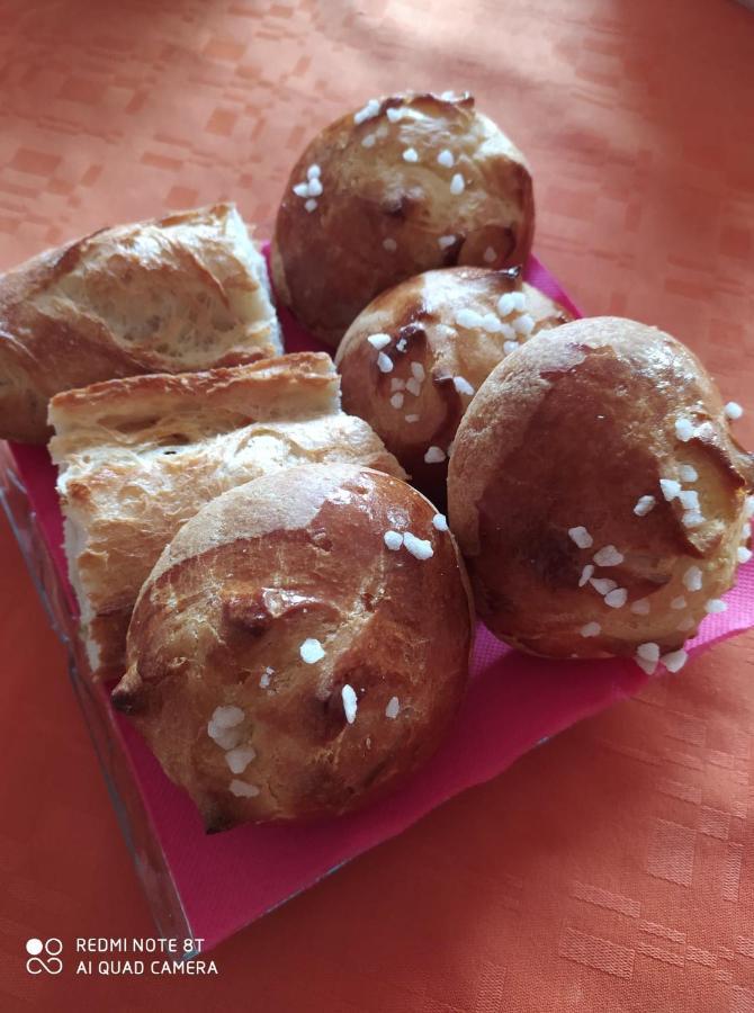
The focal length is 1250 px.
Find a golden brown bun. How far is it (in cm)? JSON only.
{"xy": [261, 634], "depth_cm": 29.4}
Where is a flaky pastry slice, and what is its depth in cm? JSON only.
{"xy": [181, 467], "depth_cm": 35.3}
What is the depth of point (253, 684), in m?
0.294
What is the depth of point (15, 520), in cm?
41.0
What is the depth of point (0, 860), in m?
0.347
